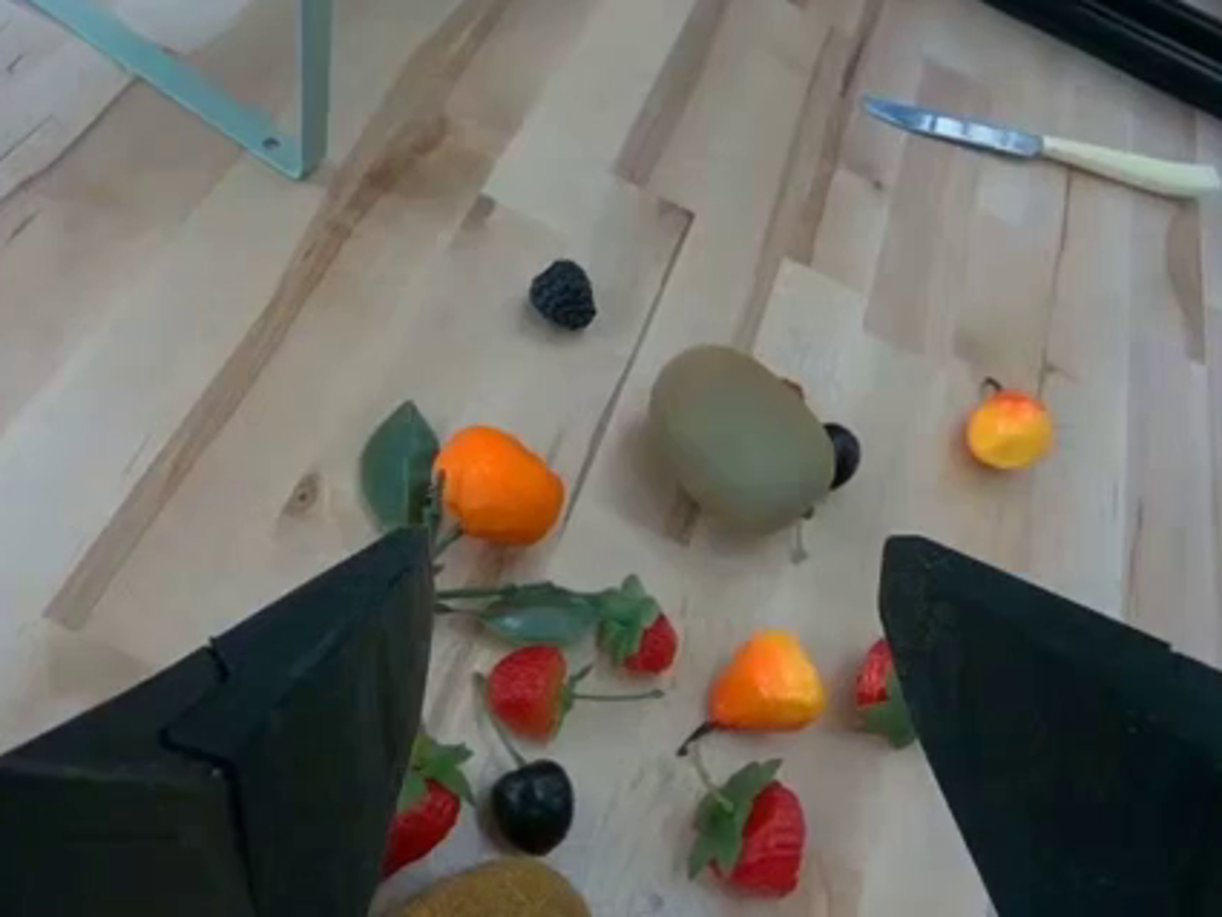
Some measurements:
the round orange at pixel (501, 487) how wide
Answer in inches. About 1.6in
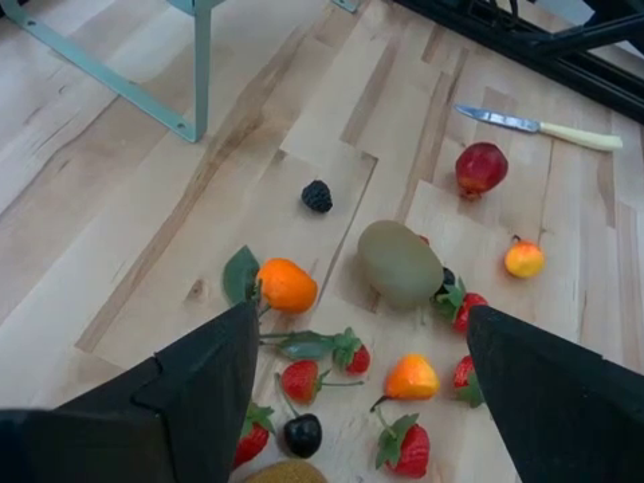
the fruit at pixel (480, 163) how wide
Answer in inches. About 1.9in
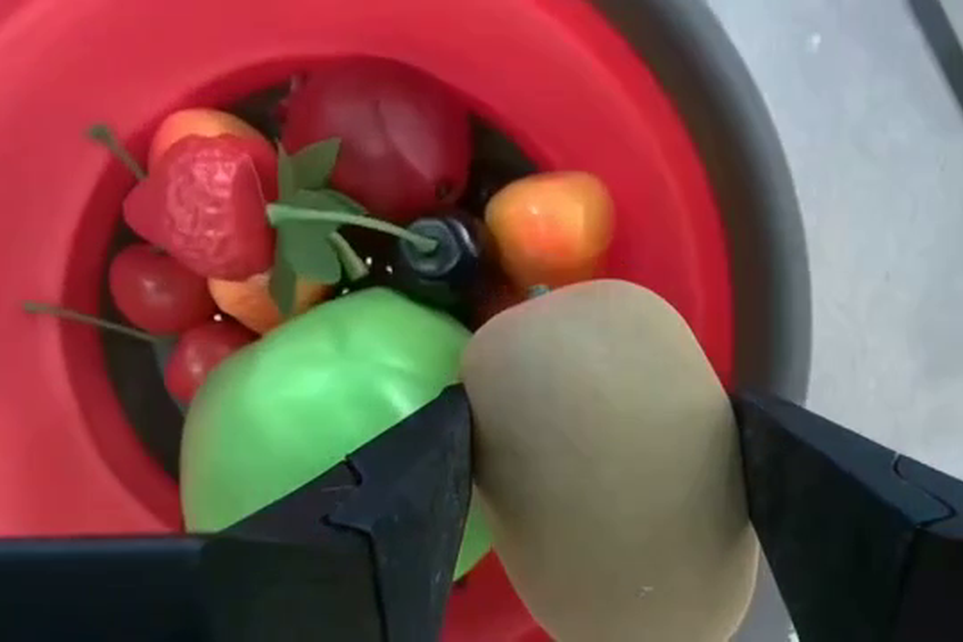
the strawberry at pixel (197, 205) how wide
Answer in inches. About 1.1in
